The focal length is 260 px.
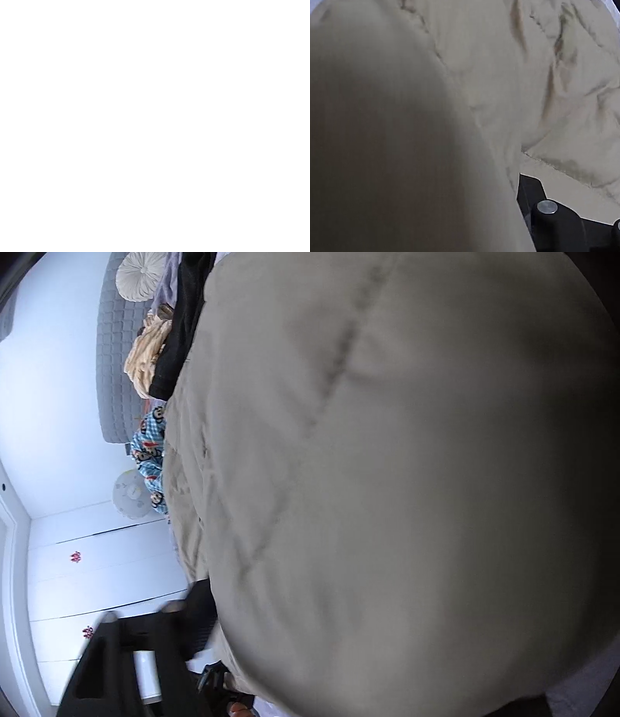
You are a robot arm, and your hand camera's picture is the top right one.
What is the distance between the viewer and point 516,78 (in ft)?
0.443

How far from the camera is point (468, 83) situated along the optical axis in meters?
0.112

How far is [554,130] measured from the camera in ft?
0.526

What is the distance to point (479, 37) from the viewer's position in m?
0.119

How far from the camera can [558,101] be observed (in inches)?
6.33

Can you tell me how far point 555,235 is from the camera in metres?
0.067

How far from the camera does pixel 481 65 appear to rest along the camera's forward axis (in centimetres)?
11.8

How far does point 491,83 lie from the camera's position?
12.2 cm

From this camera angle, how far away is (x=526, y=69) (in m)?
0.146
